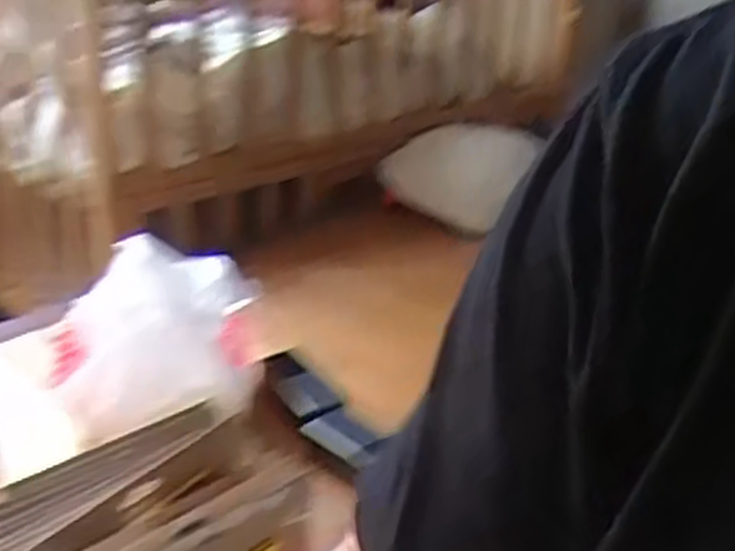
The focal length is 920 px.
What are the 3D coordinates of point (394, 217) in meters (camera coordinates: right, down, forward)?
(0.043, -0.092, 1.448)

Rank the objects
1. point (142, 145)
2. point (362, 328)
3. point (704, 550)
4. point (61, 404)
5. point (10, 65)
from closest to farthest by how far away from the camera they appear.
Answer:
point (704, 550) → point (61, 404) → point (362, 328) → point (142, 145) → point (10, 65)

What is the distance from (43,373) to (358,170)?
792 mm

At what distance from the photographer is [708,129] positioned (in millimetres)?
224

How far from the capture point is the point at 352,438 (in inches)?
37.06

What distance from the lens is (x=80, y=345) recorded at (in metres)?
0.96

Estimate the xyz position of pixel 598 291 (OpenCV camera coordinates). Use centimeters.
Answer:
(6.1, 0.4, 24.1)

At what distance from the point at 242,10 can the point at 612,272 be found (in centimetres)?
138.4

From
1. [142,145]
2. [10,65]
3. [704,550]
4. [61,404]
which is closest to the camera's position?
[704,550]

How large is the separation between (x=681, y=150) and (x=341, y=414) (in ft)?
2.57

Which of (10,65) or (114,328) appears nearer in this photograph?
(114,328)

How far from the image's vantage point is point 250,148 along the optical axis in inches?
56.92

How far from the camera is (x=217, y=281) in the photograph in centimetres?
103.8

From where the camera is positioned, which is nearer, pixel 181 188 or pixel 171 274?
pixel 171 274

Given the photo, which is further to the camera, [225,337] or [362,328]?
[362,328]

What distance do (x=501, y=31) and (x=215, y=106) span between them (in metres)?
0.69

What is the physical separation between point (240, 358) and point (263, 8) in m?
0.76

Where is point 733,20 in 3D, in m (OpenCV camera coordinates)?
(0.096, -0.067, 0.237)

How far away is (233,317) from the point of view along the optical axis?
3.411 ft

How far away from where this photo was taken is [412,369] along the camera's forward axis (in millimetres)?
1193

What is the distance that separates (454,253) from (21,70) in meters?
0.82

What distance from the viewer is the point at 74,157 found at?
49.33 inches

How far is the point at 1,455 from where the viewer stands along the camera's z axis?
94.5 centimetres
